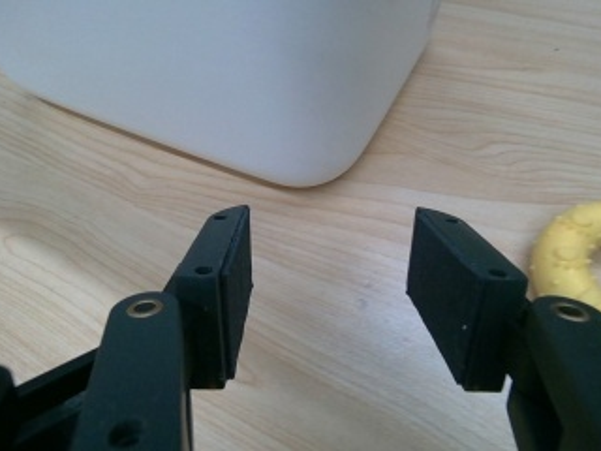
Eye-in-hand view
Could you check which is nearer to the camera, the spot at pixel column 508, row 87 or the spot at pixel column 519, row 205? spot at pixel column 519, row 205
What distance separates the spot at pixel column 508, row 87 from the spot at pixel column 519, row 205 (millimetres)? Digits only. 86
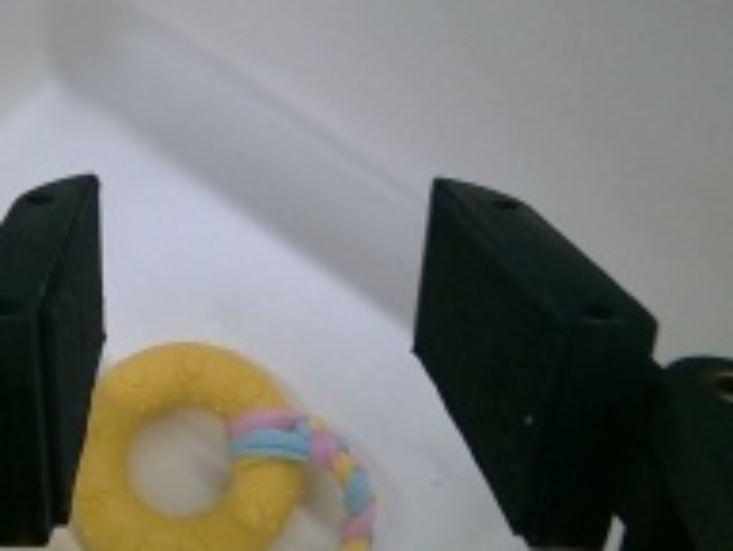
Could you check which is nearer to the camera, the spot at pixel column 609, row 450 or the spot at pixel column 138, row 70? spot at pixel column 609, row 450
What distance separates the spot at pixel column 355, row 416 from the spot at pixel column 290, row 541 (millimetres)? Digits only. 43
